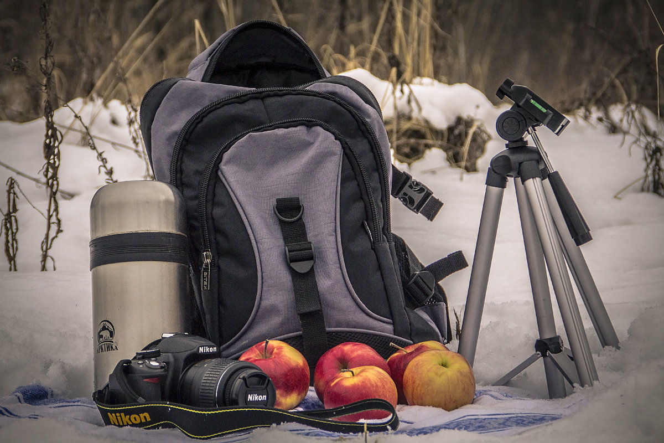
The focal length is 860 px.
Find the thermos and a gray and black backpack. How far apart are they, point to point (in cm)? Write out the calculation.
Thermos: pixel (135, 268), depth: about 105.2 cm
Gray and black backpack: pixel (289, 201), depth: about 112.6 cm
Gap across the image: about 20.3 cm
Depth gap = 112.6 - 105.2 = 7.4 cm
Distance = sqrt(gap across the image^2 + depth gap^2) = sqrt(20.3^2 + 7.4^2) = 21.6 cm
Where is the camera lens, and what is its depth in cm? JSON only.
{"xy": [226, 385], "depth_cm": 89.5}
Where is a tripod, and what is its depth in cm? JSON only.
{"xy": [540, 249], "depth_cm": 111.5}
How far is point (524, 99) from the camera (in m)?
1.085
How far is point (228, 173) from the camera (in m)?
1.135
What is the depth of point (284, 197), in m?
1.133
